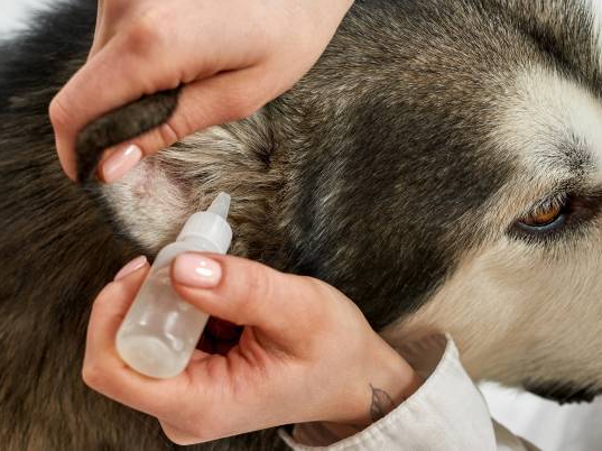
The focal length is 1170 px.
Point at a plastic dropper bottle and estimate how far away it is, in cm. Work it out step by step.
Pixel: (161, 305)
Edge pixels: (141, 373), (220, 193)
Size in the image = sqrt((220 - 141)^2 + (373 - 193)^2) = 197 px
Physical size: about 6.6 cm
Distance from the camera = focal length * physical size / size in the image = 1170 * 6.6 / 197 = 39.2 cm
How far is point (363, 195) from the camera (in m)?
0.50
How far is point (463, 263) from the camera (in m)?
0.52
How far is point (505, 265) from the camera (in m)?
0.53
